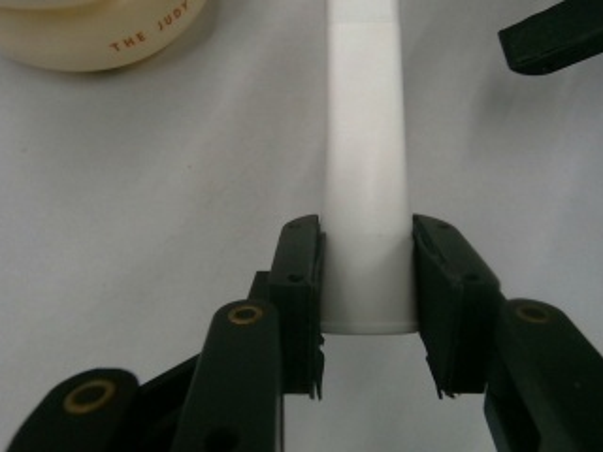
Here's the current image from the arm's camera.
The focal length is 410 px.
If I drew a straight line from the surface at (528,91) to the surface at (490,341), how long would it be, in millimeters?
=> 150 mm
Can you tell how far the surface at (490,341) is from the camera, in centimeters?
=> Its depth is about 7 cm.
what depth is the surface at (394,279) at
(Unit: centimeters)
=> That's 8 cm.
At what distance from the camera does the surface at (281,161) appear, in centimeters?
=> About 16 cm from the camera.
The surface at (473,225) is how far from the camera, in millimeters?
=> That's 162 mm.
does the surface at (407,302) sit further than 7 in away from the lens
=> no
